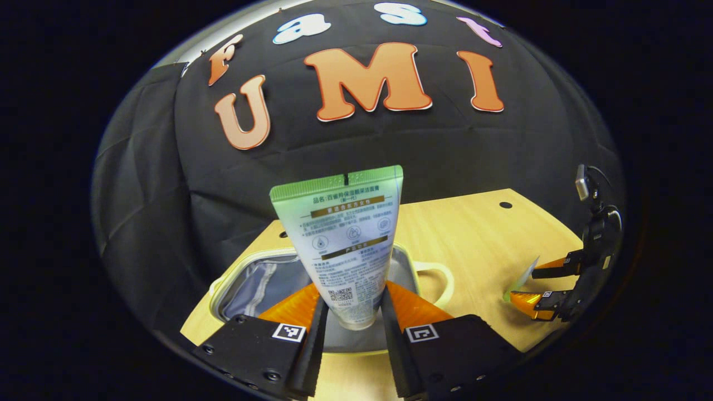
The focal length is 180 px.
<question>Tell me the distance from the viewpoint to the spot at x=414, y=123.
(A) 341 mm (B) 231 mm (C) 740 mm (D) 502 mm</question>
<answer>(D)</answer>
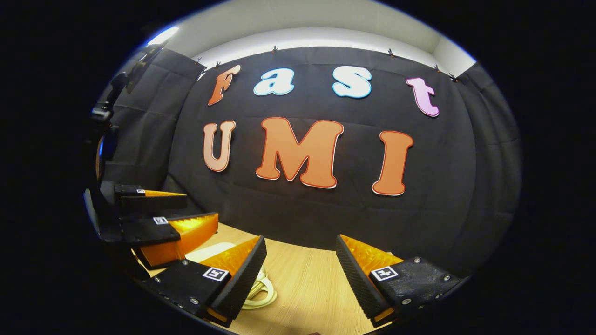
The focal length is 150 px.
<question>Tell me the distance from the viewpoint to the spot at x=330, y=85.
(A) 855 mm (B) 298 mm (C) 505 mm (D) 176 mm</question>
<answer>(C)</answer>
